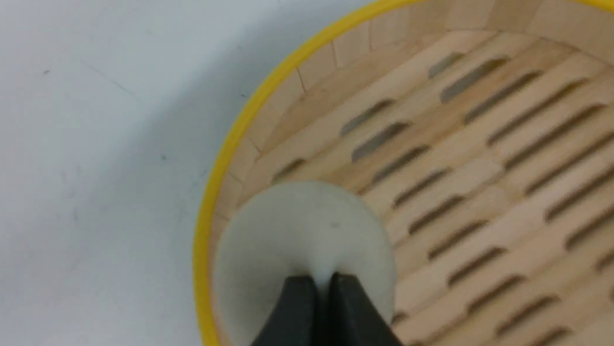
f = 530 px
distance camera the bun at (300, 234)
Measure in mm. 122
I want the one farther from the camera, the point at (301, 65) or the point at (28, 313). point at (28, 313)
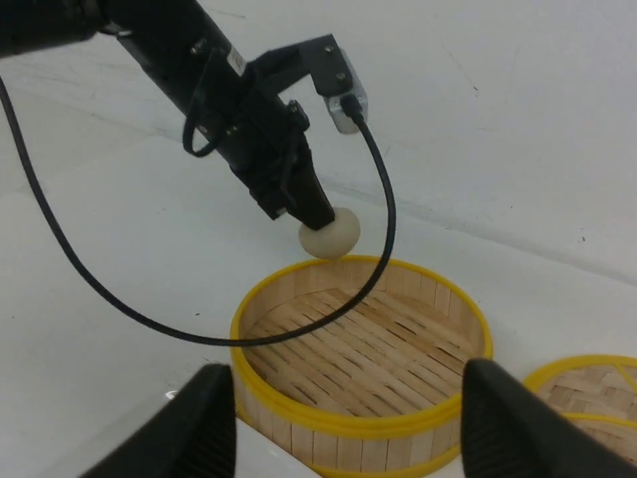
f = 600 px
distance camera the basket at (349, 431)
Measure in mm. 434
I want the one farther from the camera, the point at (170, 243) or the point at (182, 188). point at (182, 188)
